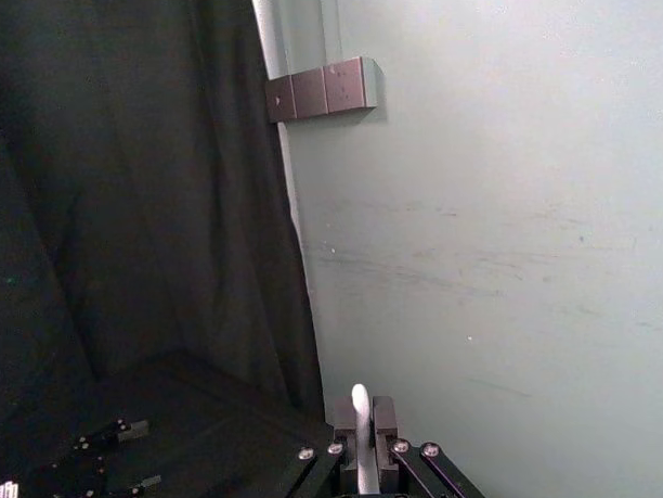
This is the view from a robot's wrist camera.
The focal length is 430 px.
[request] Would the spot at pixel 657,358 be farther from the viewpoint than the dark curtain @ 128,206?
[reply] no
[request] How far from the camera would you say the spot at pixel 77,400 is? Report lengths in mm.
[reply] 819 millimeters
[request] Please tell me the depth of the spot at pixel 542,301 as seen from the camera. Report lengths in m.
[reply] 0.692 meters
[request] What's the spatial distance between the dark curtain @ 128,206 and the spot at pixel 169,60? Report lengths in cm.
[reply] 30.4 centimeters
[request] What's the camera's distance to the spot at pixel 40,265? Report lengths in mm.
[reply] 784 millimeters
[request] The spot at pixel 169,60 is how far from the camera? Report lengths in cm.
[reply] 84.8 centimeters
